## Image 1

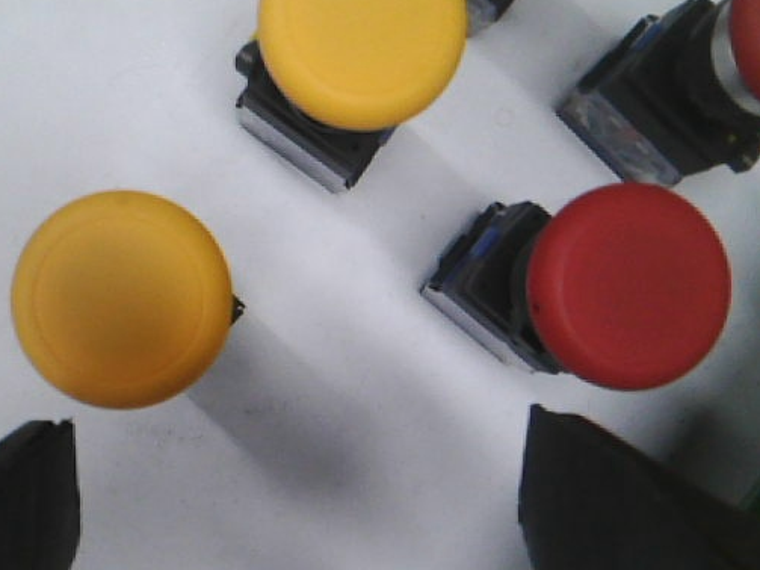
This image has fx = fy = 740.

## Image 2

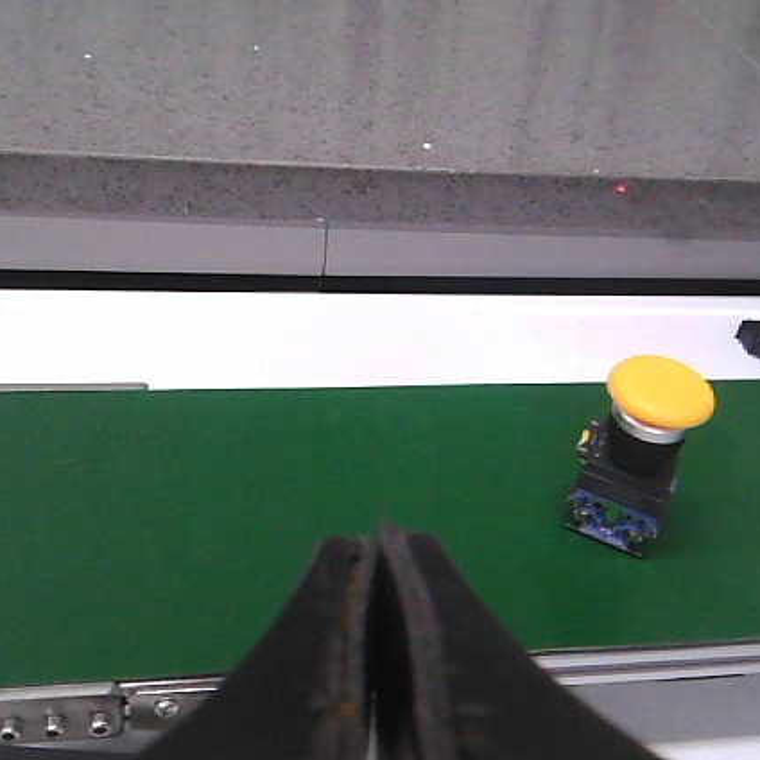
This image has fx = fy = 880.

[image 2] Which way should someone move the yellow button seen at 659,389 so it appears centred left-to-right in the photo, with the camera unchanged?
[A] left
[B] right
A
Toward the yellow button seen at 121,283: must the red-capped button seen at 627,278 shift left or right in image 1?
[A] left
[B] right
A
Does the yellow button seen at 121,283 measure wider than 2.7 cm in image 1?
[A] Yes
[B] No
A
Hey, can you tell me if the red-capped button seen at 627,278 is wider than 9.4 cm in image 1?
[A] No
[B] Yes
A
